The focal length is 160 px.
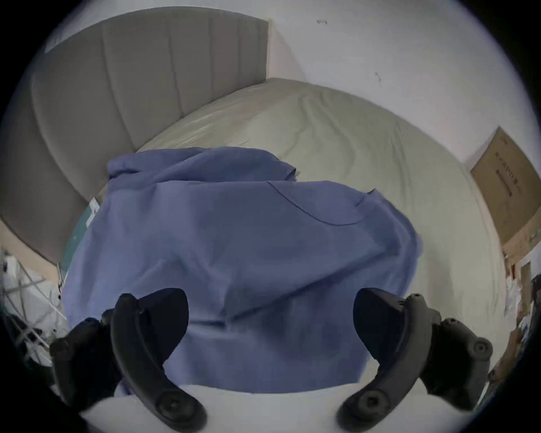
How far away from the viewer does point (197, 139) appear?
26.1 cm

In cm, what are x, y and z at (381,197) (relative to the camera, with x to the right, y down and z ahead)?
(16.0, -2.8, 19.5)

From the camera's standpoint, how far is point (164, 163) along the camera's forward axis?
21.0 centimetres

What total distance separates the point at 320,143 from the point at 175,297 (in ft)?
1.00

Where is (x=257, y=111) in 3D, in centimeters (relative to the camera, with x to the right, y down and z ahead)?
(-3.2, -26.1, 34.0)

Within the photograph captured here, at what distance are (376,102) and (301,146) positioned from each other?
0.78 meters

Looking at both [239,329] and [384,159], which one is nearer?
[239,329]

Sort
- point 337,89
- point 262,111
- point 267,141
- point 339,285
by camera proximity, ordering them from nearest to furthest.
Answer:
1. point 339,285
2. point 267,141
3. point 262,111
4. point 337,89

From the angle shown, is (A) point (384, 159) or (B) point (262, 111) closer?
(A) point (384, 159)

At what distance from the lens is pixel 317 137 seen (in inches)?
11.05

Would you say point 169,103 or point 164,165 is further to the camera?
point 169,103

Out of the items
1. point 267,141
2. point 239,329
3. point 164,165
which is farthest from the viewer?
point 267,141

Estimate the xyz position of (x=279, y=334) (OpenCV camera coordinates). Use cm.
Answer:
(0.7, 9.7, 11.0)

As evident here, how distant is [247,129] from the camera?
28.3 cm

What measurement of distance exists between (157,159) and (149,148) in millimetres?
88

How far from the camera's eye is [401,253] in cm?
14.8

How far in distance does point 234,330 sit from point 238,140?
10.89 inches

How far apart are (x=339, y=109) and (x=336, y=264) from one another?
19.57 inches

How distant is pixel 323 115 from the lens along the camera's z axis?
0.35 m

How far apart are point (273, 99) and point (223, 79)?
0.692ft

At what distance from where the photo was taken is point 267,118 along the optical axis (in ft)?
1.03

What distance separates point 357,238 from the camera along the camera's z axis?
157 millimetres

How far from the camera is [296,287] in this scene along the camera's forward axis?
0.13 m
